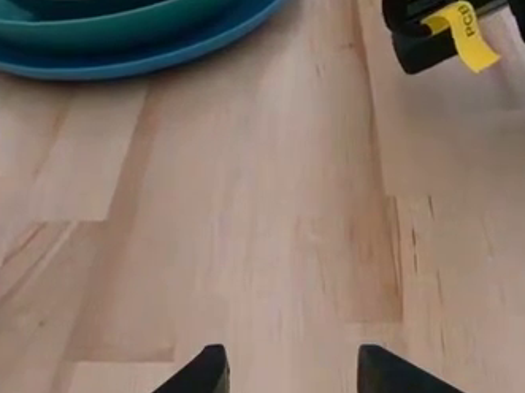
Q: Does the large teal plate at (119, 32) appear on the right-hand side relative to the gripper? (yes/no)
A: no
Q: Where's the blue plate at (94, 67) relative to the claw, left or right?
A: Hmm, left.
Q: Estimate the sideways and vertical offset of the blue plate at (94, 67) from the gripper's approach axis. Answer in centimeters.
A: Go 10.8 centimeters to the left and 6.4 centimeters up.
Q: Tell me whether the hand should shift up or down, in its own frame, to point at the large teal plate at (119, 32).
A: Move the gripper up.
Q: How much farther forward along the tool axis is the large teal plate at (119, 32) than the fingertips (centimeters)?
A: About 24.5 centimeters along the axis.
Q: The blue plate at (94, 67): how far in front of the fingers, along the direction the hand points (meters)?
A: 0.242 meters ahead.
